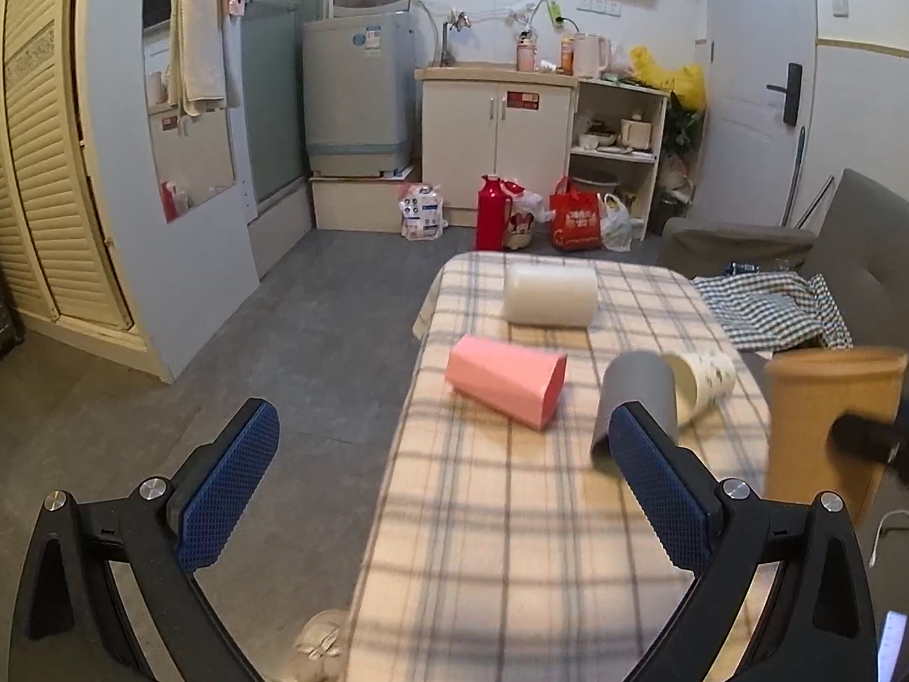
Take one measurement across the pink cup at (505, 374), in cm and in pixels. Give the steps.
True span ≈ 5.9 cm
Edges: (498, 411), (511, 344)
Span in pixels = √((511 - 498)² + (411 - 344)²) = 68 px
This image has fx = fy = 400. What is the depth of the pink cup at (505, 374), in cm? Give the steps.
Distance from the camera = focal length × true span / span in pixels = 400 × 5.9 / 68 = 34.7 cm
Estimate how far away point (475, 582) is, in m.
0.213
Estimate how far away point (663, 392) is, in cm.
28.0
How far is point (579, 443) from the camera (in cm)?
31.5
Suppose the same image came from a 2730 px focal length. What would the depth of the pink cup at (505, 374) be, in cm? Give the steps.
Distance from the camera = focal length × true span / span in pixels = 2730 × 5.9 / 68 = 236.9 cm
